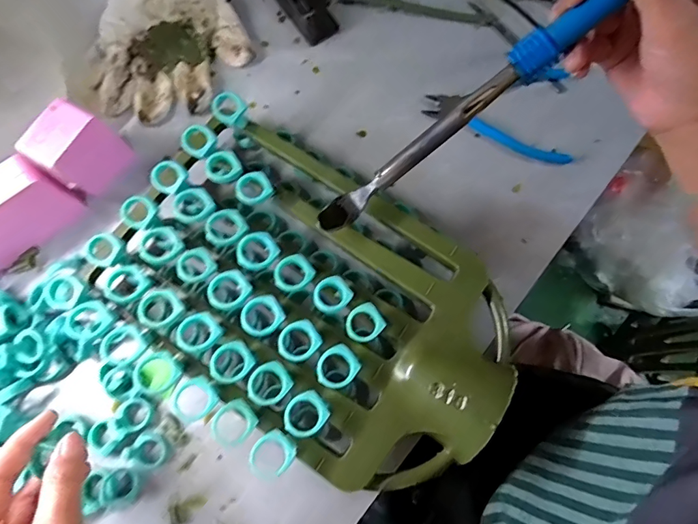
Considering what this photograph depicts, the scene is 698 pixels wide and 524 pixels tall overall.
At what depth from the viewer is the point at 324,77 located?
45.9 centimetres

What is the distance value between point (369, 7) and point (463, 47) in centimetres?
11.4

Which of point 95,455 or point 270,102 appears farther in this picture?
point 270,102

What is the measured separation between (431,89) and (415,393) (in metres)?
0.29

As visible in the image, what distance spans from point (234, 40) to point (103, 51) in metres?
0.13

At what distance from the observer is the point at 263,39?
0.47m

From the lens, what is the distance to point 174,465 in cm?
37.6

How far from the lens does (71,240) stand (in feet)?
1.42

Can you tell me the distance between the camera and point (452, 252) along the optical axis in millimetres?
359

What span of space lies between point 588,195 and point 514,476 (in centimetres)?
25.5

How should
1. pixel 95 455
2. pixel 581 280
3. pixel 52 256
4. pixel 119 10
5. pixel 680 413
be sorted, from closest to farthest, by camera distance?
pixel 680 413 < pixel 95 455 < pixel 52 256 < pixel 119 10 < pixel 581 280

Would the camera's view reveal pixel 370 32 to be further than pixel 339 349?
Yes

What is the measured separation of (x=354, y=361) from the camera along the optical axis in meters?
0.32

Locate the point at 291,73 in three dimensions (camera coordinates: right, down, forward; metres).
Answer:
(-0.057, -0.194, 0.462)

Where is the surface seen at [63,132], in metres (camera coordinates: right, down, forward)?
(-0.228, -0.105, 0.379)

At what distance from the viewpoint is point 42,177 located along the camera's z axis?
1.271 feet

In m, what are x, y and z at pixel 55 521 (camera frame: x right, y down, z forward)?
(-0.159, 0.142, 0.264)

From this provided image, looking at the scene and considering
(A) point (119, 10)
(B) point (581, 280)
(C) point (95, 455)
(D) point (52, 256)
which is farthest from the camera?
(B) point (581, 280)

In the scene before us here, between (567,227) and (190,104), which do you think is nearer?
(567,227)

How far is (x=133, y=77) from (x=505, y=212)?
38.6 cm

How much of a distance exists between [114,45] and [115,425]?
0.36 metres

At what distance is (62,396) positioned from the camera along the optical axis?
1.323ft

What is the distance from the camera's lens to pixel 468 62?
0.44 m
